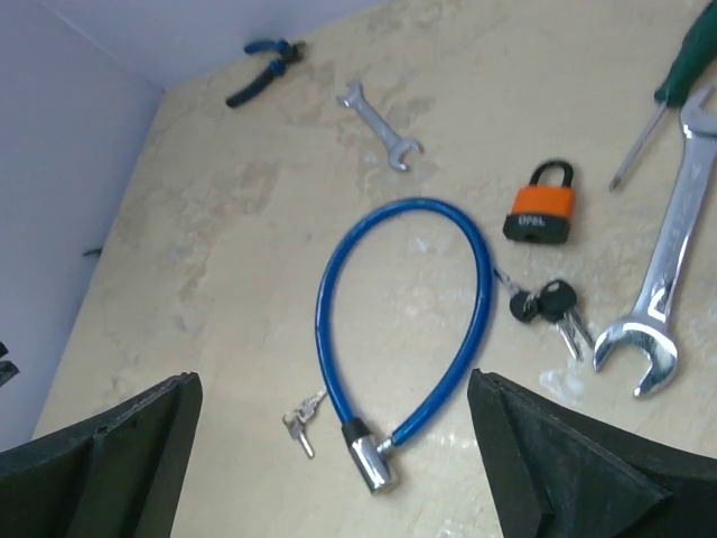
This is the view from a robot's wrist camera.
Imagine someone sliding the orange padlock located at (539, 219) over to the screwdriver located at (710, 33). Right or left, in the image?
right
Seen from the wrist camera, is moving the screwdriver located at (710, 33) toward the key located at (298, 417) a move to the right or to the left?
left
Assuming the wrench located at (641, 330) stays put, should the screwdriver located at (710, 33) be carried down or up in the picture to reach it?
down
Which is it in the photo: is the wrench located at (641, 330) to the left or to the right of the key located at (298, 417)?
right
